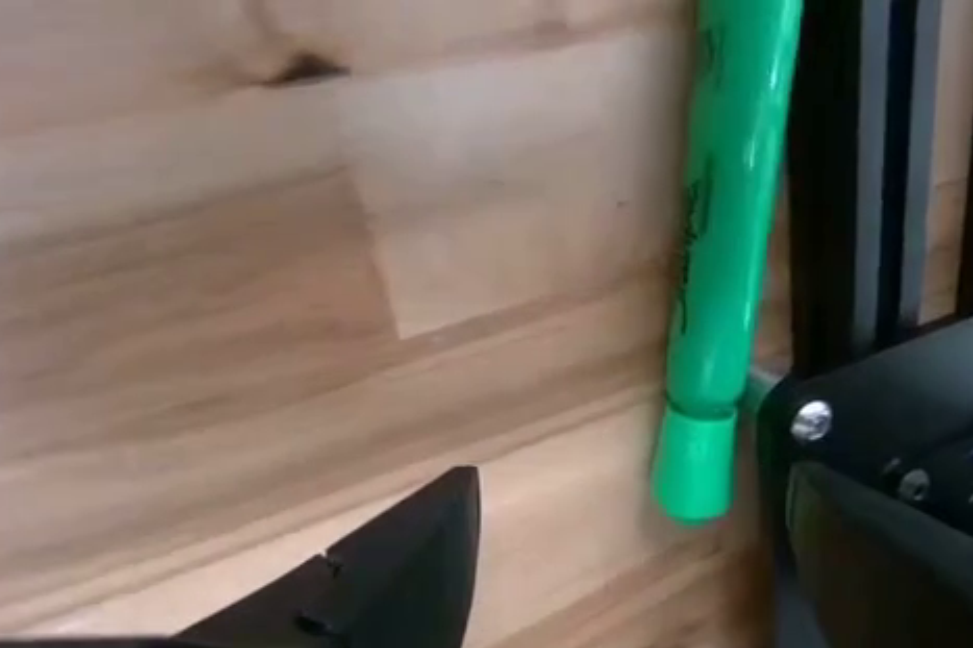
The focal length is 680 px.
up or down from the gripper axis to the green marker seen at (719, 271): up
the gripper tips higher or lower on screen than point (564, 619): higher
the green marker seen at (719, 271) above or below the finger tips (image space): above
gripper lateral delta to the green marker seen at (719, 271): right: 1.7 cm
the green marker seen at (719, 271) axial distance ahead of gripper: 3.5 cm
